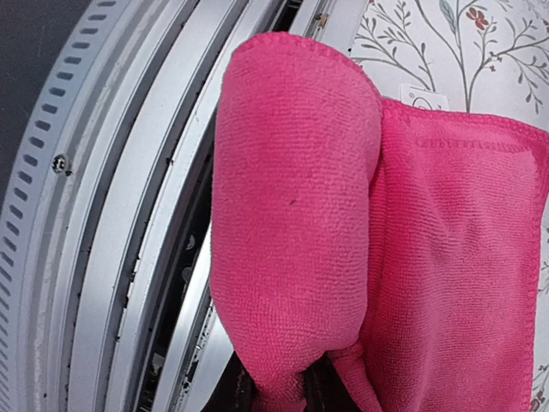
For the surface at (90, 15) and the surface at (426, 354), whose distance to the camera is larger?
surface at (90, 15)

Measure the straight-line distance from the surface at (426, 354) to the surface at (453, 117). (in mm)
95

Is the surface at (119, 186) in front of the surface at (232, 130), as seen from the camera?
Nope.

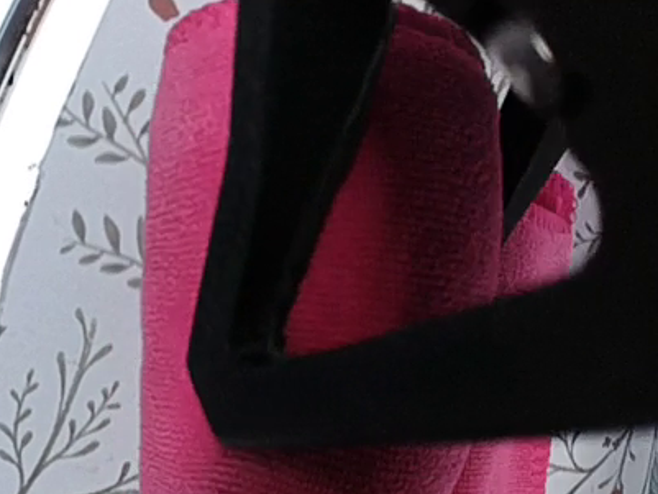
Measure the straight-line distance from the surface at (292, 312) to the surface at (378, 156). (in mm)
22

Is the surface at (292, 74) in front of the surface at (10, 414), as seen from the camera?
Yep.

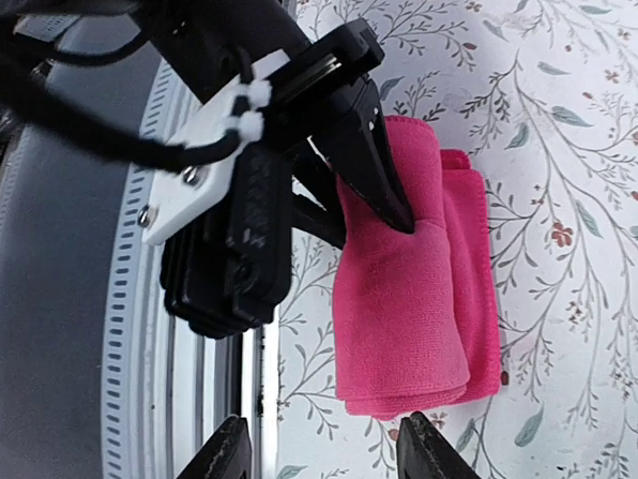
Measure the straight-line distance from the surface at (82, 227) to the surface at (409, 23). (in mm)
380

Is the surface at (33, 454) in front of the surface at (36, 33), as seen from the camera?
Yep.

